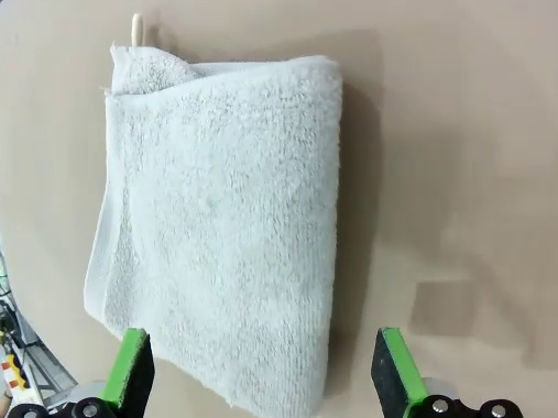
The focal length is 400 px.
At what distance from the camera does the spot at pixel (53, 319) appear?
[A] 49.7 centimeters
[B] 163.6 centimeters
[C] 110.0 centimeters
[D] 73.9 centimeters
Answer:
[A]
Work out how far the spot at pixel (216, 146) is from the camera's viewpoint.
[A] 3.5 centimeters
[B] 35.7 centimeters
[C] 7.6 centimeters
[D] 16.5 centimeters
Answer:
[D]
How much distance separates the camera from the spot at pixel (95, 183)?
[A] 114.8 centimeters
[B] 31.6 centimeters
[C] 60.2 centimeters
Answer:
[B]
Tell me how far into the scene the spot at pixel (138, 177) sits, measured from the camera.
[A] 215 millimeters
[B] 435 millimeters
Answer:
[A]
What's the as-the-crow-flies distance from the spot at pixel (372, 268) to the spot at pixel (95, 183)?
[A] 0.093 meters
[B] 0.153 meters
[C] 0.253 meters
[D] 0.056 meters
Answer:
[C]
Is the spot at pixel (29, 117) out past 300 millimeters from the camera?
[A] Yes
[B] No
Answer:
[A]
